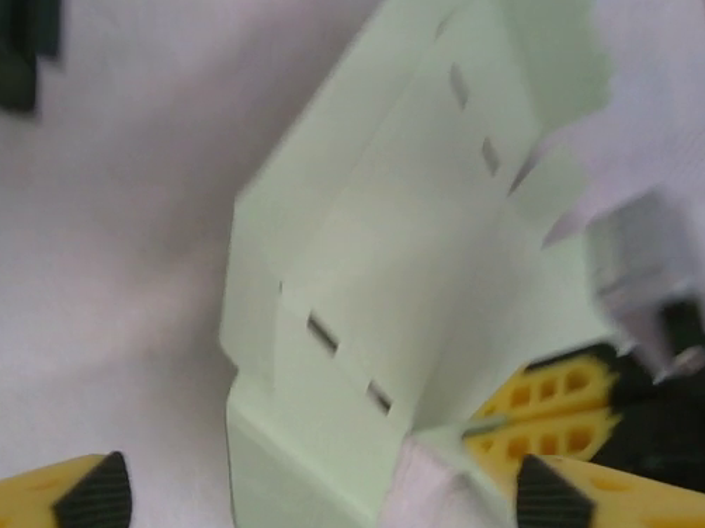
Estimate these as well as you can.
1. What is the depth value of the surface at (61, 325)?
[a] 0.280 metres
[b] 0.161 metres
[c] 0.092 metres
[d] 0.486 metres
[b]
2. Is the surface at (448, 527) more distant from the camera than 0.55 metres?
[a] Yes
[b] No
[b]
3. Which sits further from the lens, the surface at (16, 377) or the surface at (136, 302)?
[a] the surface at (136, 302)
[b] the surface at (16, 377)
[a]
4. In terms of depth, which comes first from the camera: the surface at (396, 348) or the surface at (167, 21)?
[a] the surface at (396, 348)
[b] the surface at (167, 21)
[b]
